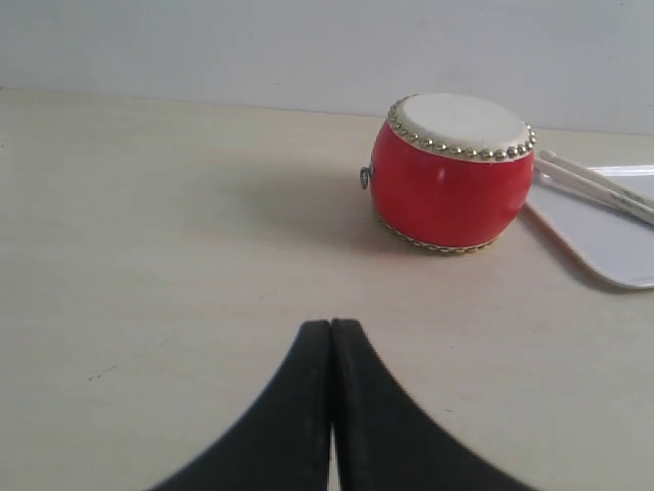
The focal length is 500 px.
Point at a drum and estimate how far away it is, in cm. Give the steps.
Pixel: (448, 174)
Edge pixels: (377, 136), (522, 206)
Span in the image = √((522 − 377)² + (206 − 136)²) = 161 px
Actual span ≈ 13.3 cm
Distance from the camera = focal length × actual span ÷ span in the image = 500 × 13.3 ÷ 161 = 41.3 cm
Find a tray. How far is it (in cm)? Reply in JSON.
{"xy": [614, 242], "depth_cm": 47.3}
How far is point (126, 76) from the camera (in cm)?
63.9
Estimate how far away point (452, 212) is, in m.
0.398
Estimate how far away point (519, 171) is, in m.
0.392
